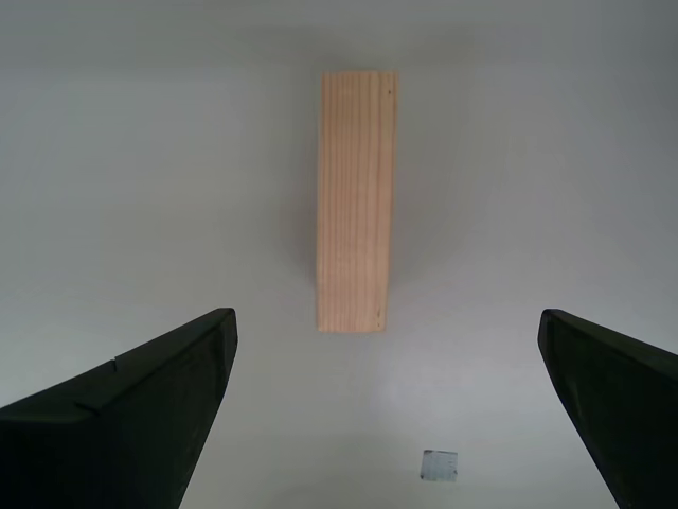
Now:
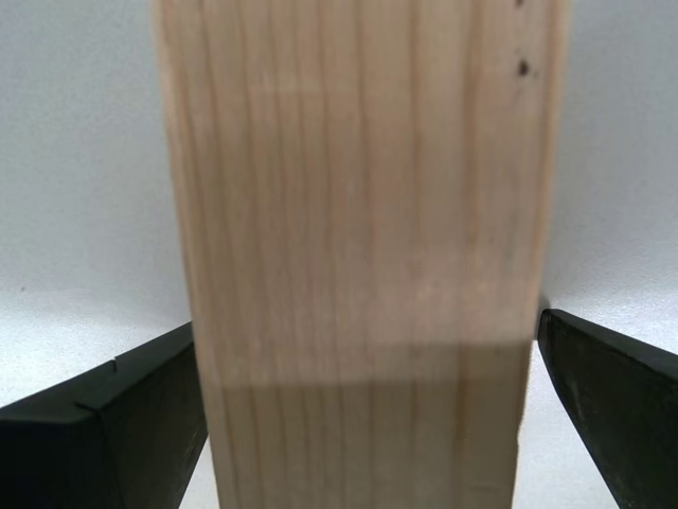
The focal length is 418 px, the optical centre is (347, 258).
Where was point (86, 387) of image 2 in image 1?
on the gripper
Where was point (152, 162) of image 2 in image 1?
[277, 129]
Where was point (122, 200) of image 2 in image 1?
[262, 144]
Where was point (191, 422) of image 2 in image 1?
on the gripper
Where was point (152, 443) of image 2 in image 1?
on the gripper
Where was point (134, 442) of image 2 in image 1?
on the gripper
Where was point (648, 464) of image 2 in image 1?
on the gripper
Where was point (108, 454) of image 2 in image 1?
on the gripper
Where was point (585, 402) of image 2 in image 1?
on the gripper
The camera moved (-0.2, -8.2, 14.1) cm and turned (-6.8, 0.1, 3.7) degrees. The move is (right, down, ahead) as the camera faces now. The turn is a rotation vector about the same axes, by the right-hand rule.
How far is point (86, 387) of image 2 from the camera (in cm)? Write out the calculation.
In image 1: it moves with the camera, so can't triangulate
Estimated depth ≈ 6.4 cm
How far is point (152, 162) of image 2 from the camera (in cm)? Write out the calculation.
In image 1: (277, 129)
Lens distortion: small
Without the rotation = (277, 129) rotated by (6.8, -0.1, -3.7) degrees = (263, 77)
Shift in x = 263 - 152 = 111 px
Pixels from centre = 263 - 347 = -84 px
Depth = (focal length * move right - pixels from centre * move ahead) / shift = (418 * (-0.2) - (-84) * 14.1) / 111 = (-83.6 - (-1184.4)) / 111 = 1100.8 / 111 = 9.9 cm
